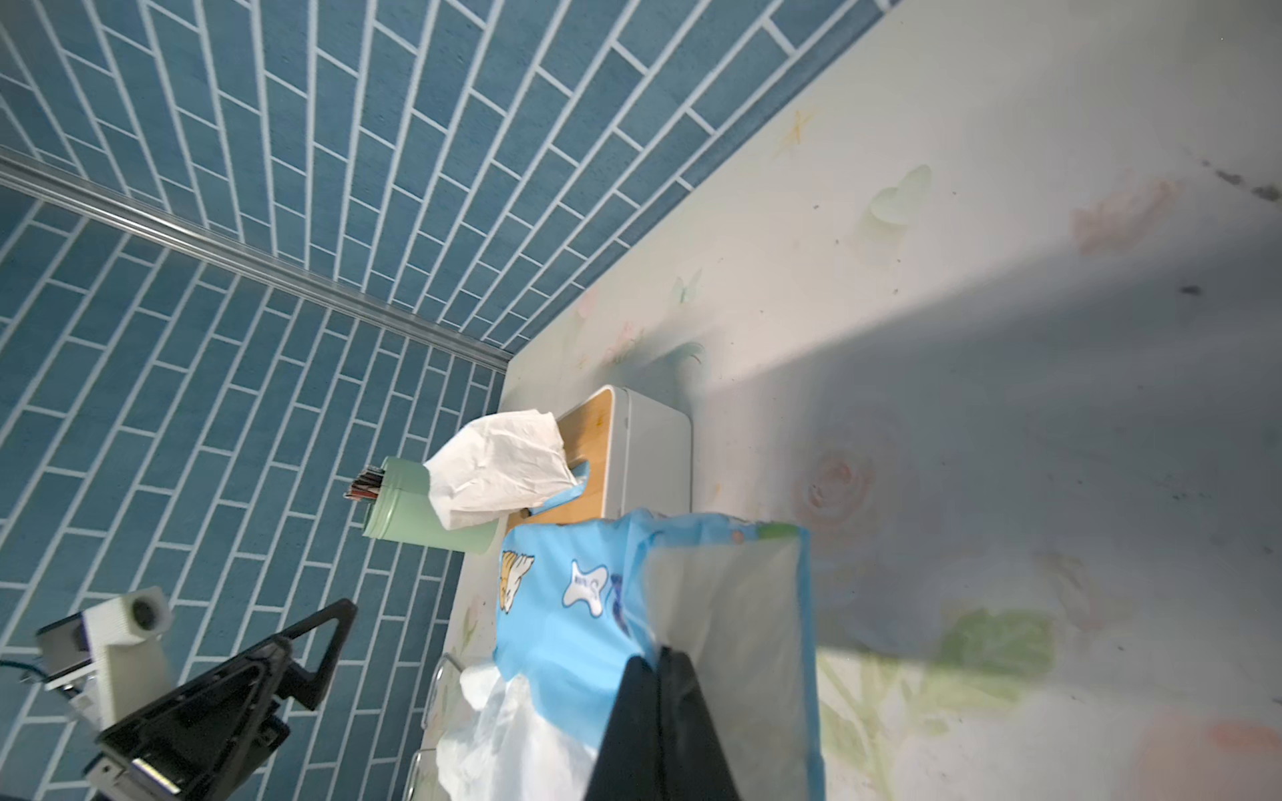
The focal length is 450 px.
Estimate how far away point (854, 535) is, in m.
0.224
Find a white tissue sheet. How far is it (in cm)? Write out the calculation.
Location: (501, 468)
Opposite edges: (479, 418), (509, 512)
Apparent span = sqrt((509 - 479)**2 + (512 - 418)**2) = 99 px
Actual span ~ 7.1 cm
Depth = focal length * actual span / apparent span = 450 * 7.1 / 99 = 32.3 cm
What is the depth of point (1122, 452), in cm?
15.7
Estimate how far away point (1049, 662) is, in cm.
15.6
